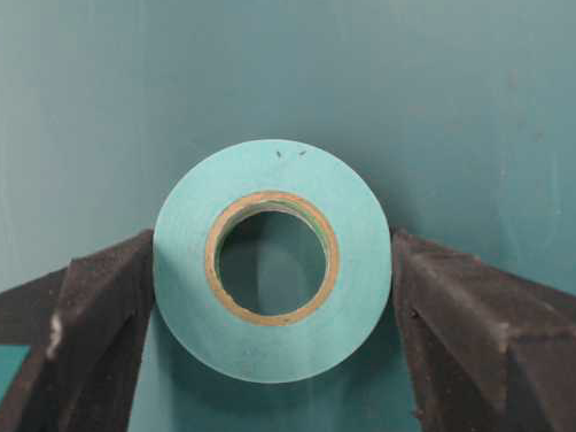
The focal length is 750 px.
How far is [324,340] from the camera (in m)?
0.16

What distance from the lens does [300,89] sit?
7.25 inches

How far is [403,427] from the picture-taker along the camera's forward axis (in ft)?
0.55

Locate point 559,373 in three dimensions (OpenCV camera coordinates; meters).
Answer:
(0.030, 0.017, 0.083)

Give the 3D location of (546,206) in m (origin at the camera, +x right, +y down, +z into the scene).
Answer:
(0.061, -0.002, 0.179)

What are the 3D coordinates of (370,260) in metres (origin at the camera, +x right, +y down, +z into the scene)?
(0.017, 0.009, 0.159)

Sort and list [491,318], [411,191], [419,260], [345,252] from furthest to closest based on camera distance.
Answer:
[411,191]
[345,252]
[419,260]
[491,318]

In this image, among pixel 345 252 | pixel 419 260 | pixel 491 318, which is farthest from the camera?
pixel 345 252

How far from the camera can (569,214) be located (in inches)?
7.03

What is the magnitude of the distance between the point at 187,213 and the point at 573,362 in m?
0.09

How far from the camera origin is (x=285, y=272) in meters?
0.17

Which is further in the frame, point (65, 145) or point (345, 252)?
point (65, 145)

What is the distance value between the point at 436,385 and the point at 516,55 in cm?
9.6

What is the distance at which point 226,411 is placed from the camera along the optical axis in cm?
16.9

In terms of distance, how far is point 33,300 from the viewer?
0.10 m

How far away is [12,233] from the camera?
17.7 cm

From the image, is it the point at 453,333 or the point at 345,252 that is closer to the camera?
the point at 453,333

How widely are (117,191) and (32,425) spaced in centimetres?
10.0

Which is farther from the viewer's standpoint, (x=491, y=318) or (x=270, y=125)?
(x=270, y=125)

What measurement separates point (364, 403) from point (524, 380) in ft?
0.28

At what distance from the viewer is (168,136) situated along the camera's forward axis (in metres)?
0.18

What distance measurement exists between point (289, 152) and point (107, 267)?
2.17 inches

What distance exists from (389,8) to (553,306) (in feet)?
0.35
